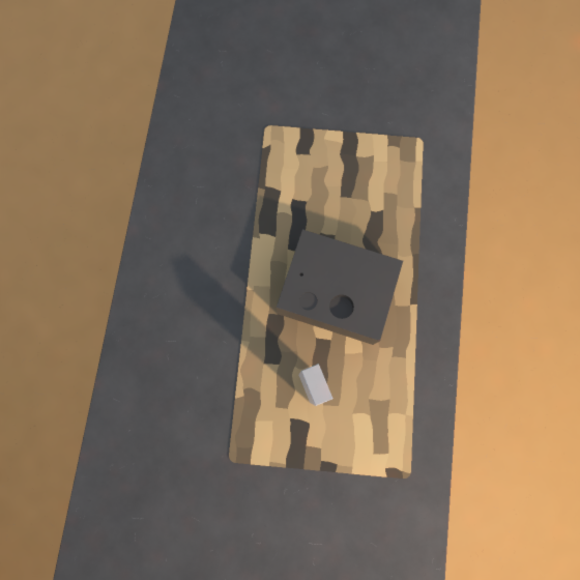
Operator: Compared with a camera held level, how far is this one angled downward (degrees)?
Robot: roughly 78°
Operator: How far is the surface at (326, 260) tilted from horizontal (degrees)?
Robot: roughly 0°
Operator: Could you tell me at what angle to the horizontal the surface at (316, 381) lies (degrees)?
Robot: roughly 0°
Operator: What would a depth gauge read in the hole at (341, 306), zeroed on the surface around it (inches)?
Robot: roughly 0.7 inches
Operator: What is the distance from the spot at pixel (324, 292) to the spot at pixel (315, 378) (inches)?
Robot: roughly 6.5 inches
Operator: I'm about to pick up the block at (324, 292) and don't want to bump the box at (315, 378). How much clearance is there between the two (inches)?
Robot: roughly 2.7 inches
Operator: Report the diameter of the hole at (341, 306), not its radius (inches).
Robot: roughly 1.5 inches
